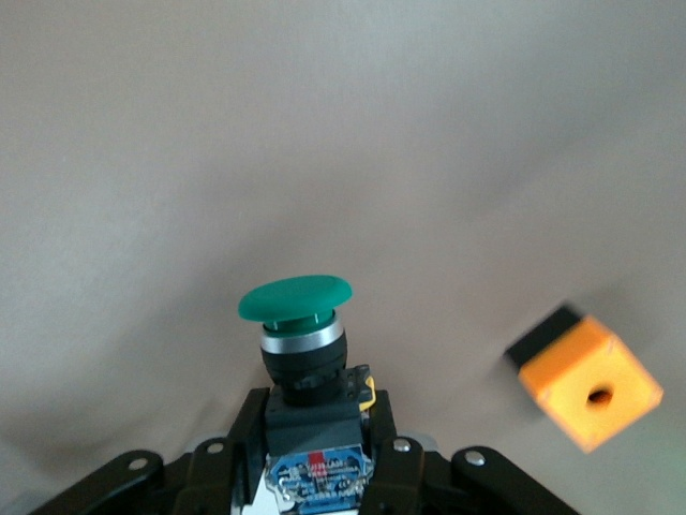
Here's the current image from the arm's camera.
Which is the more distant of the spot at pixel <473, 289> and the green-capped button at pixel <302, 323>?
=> The spot at pixel <473, 289>.
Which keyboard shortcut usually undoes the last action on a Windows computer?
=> Ctrl+Z
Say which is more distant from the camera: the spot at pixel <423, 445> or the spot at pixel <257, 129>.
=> The spot at pixel <423, 445>.
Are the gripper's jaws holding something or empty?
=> Holding something
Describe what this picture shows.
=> A black gripper holds a green mushroom-shaped push button above a plain pale grey surface, with an orange and black block with a hole in it lying to the right.
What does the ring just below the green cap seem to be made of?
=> Silvery metal
